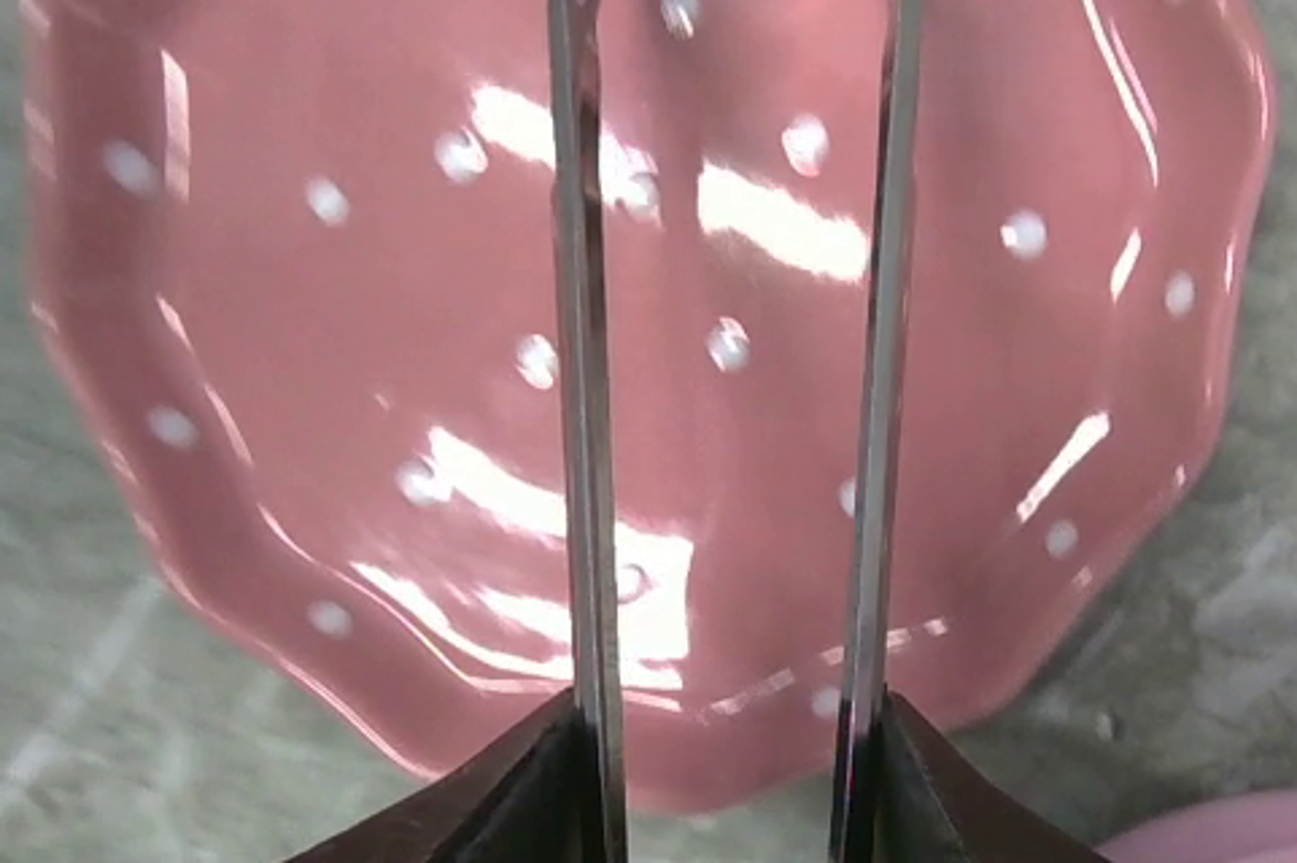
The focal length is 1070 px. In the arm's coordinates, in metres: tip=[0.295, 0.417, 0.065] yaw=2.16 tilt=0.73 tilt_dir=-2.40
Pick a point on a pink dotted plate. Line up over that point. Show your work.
Pink dotted plate: pixel (289, 146)
Going straight down, the gripper lands at: (768, 660)
Offset right in the image ≈ -0.082 m
Offset up in the image ≈ 0.087 m
Image right, in the arm's axes = (cos(yaw), sin(yaw)) = (cos(2.16), sin(2.16)) = (-0.556, 0.831)
Image up, in the arm's axes = (-sin(yaw), cos(yaw)) = (-0.831, -0.556)
Move = offset right × image right + offset up × image up = -0.082 × (-0.556, 0.831) + 0.087 × (-0.831, -0.556) = (-0.027, -0.117) m
Target = tip + move = (0.295, 0.417) + (-0.027, -0.117) = (0.268, 0.300) m
Distance to move = √((-0.027)² + (-0.117)²) = 0.120 m
Lined up before moving (within 0.02 m)? 0.120 ≥ 0.02, so no
